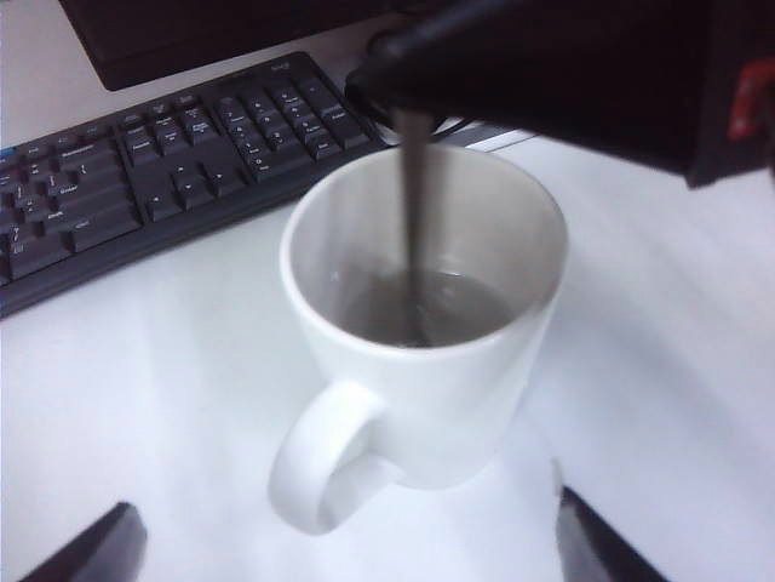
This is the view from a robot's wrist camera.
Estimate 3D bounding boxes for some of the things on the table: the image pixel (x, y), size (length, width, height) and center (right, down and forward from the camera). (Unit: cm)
white mug: [430, 417], [10.9, 7.9, 12.3], [0.2, 2.9, 20.3] cm

